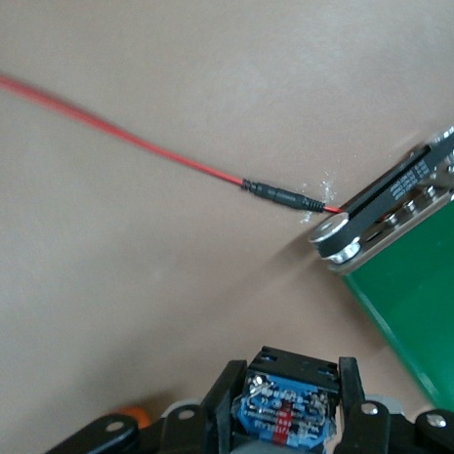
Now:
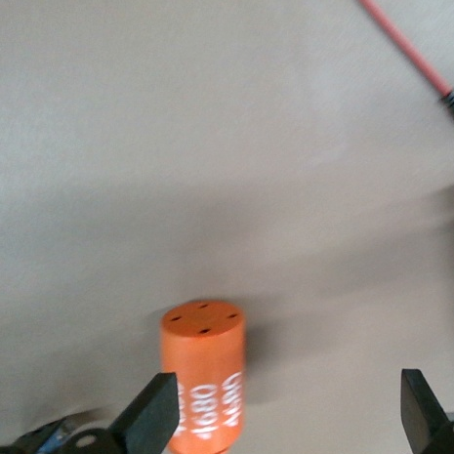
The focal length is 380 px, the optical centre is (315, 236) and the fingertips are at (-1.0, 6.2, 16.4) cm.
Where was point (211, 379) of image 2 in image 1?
out of view
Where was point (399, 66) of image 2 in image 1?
[192, 176]
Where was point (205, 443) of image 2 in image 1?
out of view
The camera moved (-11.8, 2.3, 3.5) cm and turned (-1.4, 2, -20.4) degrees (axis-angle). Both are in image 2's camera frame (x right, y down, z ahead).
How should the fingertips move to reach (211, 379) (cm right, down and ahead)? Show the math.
In image 1: out of view, so can't triangulate
Depth by eye ≈ 20.4 cm
Right of the camera = (x − centre x) × depth / focal length = (211 − 315) × 20.4 / 380 = -5.6 cm
Down from the camera = (y − centre y) × depth / focal length = (379 − 236) × 20.4 / 380 = 7.7 cm
From the fingertips = (right, down, depth) − fingertips = (-5.6, 7.7, 20.4) − (-1.0, 6.2, 16.4) = (-4.6, 1.5, 4.0) cm
Between the fingers? no
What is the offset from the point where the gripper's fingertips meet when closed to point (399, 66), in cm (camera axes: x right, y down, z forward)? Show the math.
In image 1: (192, 176)
Lens distortion: small
With the camera's turn undone = (192, 176) rotated by (1.4, -2, 20.4) degrees = (208, 124)
Shift in x = 208 − 399 = -191 px
Pixels from centre = 208 − 315 = -107 px
Depth = (focal length × move right − pixels from centre × move ahead) / shift = (380 × (-11.8) − (-107) × 3.5) / (-191) = (-4484 − (-374.5)) / (-191) = -4109.5 / (-191) = 21.5 cm
Right of the camera = (x − centre x) × depth / focal length = (399 − 315) × 21.5 / 380 = 4.8 cm
Down from the camera = (y − centre y) × depth / focal length = (66 − 236) × 21.5 / 380 = -9.6 cm
From the fingertips = (right, down, depth) − fingertips = (4.8, -9.6, 21.5) − (-1.0, 6.2, 16.4) = (5.8, -15.8, 5.1) cm
Between the fingers? no
